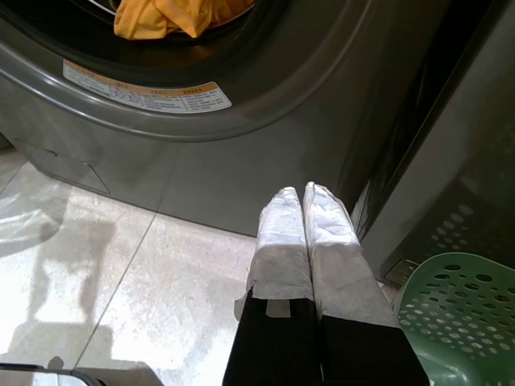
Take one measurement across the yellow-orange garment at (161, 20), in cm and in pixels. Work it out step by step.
Physical size ≈ 15.1 cm
Endpoints: (115, 20), (230, 20)
Size in the image = 230 - 115 = 115 px
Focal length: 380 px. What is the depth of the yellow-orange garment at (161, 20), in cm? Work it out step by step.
Distance from the camera = focal length × physical size / size in the image = 380 × 15.1 / 115 = 49.9 cm
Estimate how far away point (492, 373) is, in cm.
63.1
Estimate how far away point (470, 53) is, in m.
0.323
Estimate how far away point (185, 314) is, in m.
0.708
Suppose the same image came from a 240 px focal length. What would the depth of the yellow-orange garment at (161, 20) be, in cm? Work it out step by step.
Distance from the camera = focal length × physical size / size in the image = 240 × 15.1 / 115 = 31.5 cm
